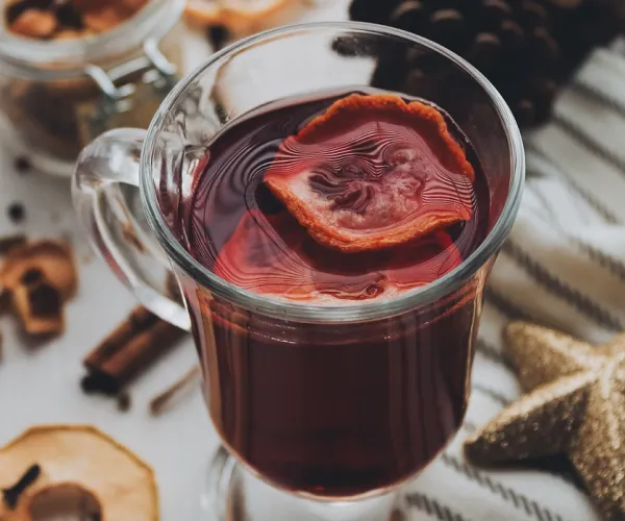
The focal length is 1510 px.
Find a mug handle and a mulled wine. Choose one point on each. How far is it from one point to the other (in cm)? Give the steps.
Mug handle: at (120, 222), depth ≈ 36.1 cm
Mulled wine: at (335, 252), depth ≈ 31.0 cm
Offset across the image ≈ 5.1 cm
Depth offset = 36.1 - 31.0 = 5.1 cm
Total distance = √(offset across the image² + depth offset²) = √(5.1² + 5.1²) = 7.2 cm
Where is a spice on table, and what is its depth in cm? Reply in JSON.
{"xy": [128, 351], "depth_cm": 40.7}
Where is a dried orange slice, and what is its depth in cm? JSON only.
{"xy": [326, 268], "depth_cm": 30.8}
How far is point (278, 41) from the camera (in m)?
0.342
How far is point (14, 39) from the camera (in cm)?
42.8
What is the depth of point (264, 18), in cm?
49.0
